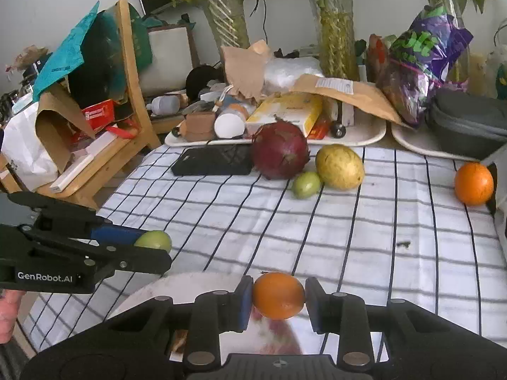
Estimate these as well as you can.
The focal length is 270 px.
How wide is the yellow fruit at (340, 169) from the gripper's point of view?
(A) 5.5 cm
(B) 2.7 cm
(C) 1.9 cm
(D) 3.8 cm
A
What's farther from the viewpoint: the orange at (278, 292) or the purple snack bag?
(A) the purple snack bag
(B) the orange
A
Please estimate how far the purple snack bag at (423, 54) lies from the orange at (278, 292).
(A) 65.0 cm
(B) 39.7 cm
B
